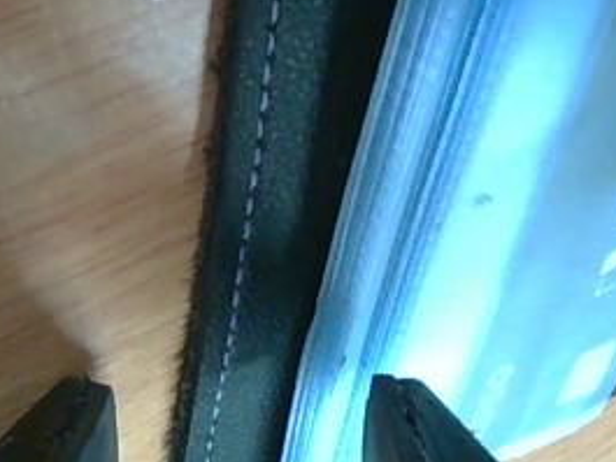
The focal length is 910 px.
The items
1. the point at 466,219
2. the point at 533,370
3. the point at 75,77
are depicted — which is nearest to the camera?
the point at 75,77

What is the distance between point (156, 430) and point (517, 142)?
2.06 inches

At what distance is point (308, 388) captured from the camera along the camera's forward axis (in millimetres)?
108

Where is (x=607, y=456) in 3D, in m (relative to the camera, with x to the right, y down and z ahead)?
(0.062, 0.046, 0.202)

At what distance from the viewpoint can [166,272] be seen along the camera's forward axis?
92 millimetres

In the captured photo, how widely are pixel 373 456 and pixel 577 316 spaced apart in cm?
4.0

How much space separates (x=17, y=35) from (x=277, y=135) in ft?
0.088

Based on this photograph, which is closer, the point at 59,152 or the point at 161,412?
the point at 59,152

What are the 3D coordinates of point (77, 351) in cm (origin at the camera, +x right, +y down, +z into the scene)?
(-2.3, 1.2, 9.2)

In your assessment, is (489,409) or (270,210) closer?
(270,210)

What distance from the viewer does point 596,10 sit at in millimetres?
85

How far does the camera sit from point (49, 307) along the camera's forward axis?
8.6cm

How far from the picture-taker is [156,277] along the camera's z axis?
0.092m

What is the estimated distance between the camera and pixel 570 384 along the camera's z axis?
0.136 meters

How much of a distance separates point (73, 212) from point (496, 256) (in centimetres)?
4.7

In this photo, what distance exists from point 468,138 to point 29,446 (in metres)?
0.047

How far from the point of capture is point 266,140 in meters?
0.084

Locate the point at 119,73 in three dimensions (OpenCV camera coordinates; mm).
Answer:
(-16, -13, 74)

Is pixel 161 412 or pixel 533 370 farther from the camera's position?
pixel 533 370

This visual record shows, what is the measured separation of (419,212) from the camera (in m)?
0.092

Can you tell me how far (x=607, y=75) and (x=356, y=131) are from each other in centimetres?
2.6

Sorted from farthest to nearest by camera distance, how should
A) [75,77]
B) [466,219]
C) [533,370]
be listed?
1. [533,370]
2. [466,219]
3. [75,77]

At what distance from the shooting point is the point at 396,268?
0.096m
